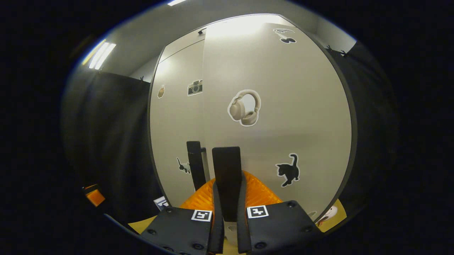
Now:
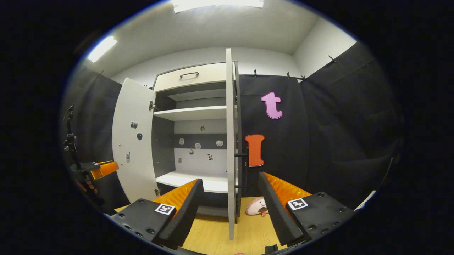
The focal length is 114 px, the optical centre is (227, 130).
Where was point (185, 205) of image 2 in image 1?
on the gripper
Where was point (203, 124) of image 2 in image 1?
hidden
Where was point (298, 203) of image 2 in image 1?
on the gripper
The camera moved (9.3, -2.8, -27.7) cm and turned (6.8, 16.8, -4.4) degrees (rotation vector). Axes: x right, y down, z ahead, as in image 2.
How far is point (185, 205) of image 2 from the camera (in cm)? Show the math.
In image 1: it moves with the camera, so can't triangulate
Depth by eye ≈ 7.6 cm
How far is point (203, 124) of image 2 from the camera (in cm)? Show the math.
In image 1: hidden, so can't triangulate
Depth by eye ≈ 80.1 cm
